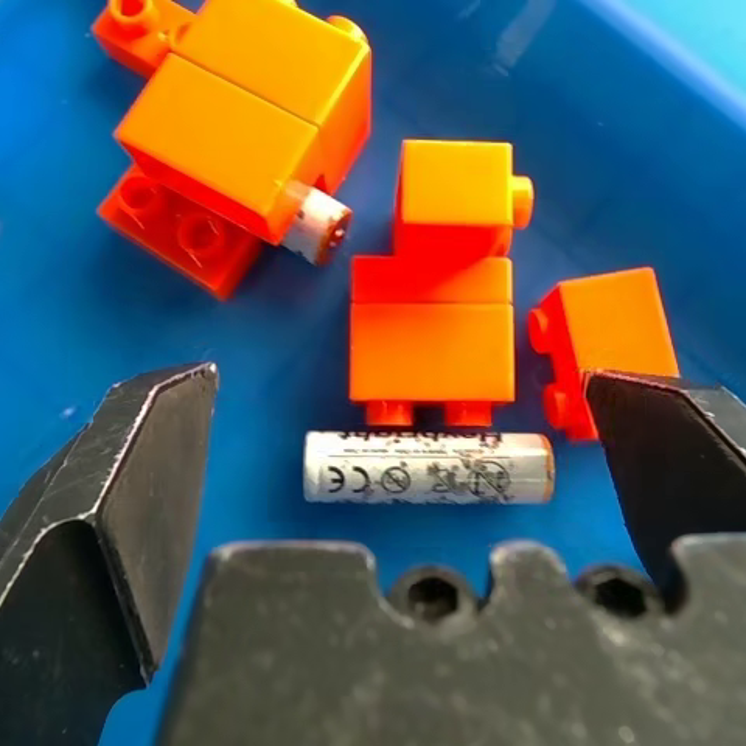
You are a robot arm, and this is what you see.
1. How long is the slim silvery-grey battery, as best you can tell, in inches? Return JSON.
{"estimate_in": 1.9}
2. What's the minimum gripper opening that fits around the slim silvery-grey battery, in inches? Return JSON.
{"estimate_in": 0.5}
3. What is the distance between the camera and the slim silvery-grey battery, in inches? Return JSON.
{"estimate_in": 4.5}
